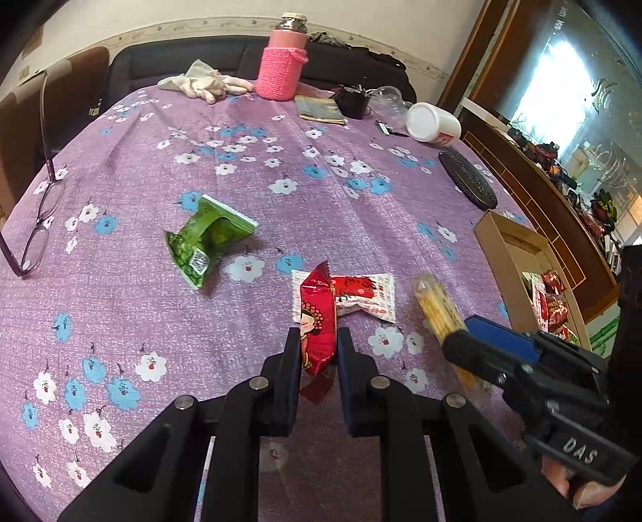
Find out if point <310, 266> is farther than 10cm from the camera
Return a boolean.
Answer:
true
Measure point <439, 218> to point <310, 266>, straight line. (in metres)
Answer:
about 0.183m
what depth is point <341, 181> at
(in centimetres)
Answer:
about 24.8cm
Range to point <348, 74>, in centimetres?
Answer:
about 105.2cm
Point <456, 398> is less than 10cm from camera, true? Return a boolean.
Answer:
true
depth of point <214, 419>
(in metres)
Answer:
about 0.063m
